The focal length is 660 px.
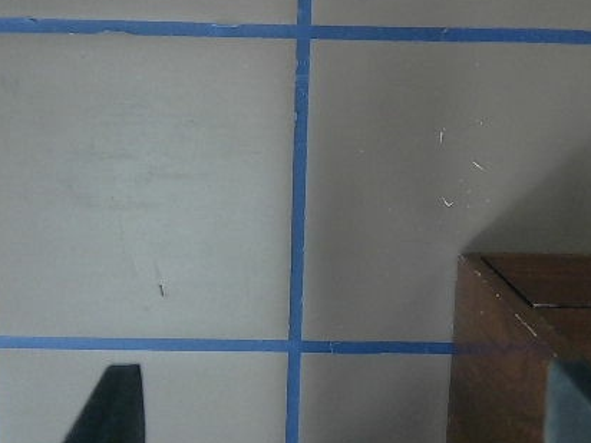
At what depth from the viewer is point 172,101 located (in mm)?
475

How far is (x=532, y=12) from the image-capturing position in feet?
1.529

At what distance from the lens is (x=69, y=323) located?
0.509 m

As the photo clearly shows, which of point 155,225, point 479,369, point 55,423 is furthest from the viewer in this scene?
point 55,423

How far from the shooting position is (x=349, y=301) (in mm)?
508

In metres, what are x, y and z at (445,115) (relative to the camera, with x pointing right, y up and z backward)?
(0.109, 0.077, -0.480)

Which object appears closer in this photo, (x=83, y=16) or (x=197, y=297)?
(x=83, y=16)

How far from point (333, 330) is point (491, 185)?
0.161m

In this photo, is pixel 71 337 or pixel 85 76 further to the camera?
pixel 71 337

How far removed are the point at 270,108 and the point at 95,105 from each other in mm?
127

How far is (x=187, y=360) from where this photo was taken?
516 mm

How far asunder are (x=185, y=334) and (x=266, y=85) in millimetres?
199

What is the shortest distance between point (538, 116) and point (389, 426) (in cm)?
26.3

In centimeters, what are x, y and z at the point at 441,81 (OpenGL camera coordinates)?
(10.5, 10.2, -47.5)

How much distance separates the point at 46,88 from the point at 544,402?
0.384 meters

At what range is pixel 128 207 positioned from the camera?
0.490m

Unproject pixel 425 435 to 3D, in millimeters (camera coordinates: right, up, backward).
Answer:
(102, -167, -531)

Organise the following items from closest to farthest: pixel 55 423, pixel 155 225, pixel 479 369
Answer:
pixel 479 369, pixel 155 225, pixel 55 423

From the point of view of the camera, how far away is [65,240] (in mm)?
495

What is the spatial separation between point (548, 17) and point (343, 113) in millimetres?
161

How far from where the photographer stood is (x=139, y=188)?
1.599ft

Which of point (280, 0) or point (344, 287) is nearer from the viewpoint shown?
point (280, 0)

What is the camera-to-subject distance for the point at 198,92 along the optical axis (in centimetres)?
47.4
